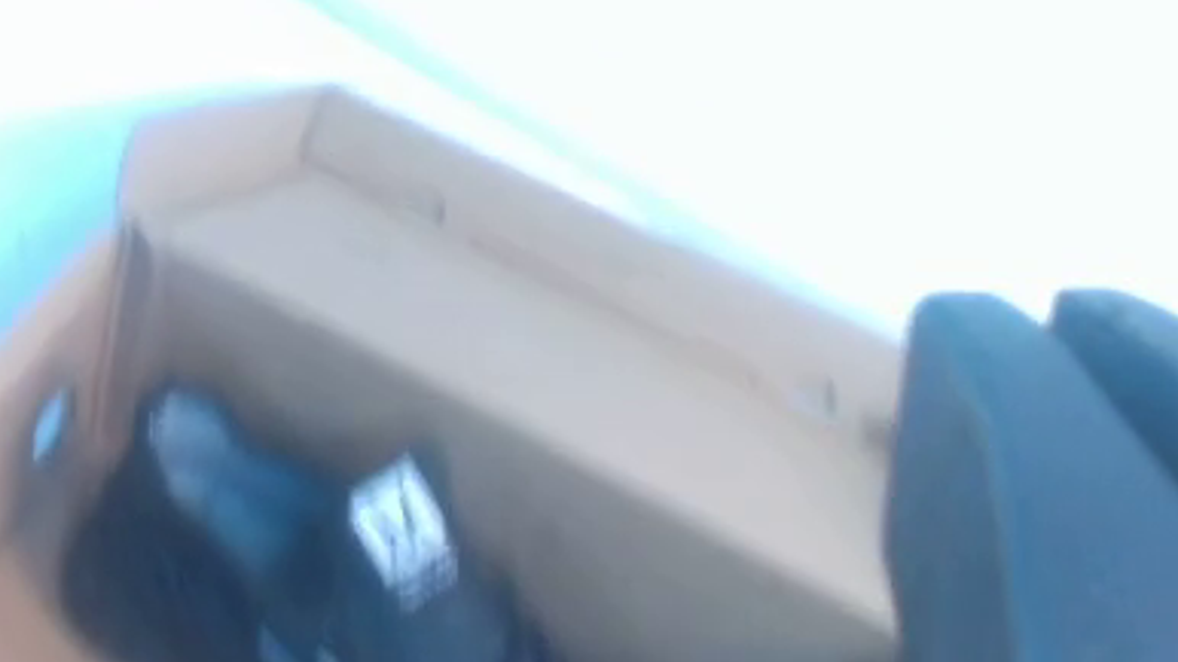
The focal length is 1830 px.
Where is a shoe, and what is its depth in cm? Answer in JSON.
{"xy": [254, 584], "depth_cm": 61.7}
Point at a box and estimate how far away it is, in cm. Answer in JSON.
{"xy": [654, 425], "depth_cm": 68.9}
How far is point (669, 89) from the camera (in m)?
0.83
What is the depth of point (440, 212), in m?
0.82
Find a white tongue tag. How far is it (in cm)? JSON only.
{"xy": [398, 523], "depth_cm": 60.0}
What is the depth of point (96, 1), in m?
0.93
